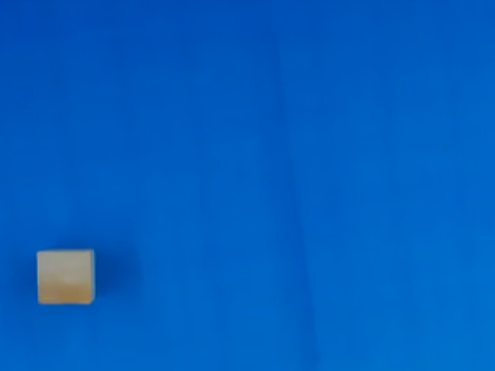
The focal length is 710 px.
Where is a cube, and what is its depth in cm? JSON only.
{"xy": [63, 276], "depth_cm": 41.1}
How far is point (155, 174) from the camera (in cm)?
43.8
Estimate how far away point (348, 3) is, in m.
0.436
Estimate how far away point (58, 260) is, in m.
0.410
